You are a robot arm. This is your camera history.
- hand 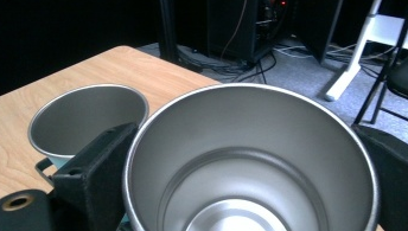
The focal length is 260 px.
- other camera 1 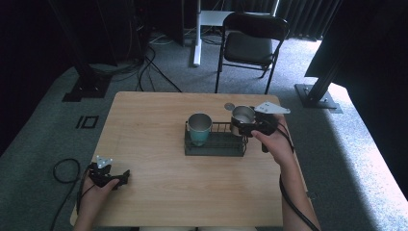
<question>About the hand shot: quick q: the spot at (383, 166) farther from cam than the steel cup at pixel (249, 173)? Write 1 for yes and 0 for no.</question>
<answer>0</answer>
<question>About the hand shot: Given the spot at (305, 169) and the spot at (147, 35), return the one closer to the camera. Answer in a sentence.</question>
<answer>That's the spot at (305, 169).</answer>
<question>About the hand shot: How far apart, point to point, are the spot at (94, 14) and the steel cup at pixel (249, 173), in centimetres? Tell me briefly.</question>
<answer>About 137.8 centimeters apart.</answer>
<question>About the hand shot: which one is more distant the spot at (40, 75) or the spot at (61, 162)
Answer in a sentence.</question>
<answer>That would be the spot at (40, 75).</answer>
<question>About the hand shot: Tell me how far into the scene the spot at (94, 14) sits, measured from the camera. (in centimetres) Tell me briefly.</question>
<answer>Somewhere near 127.5 centimeters.</answer>
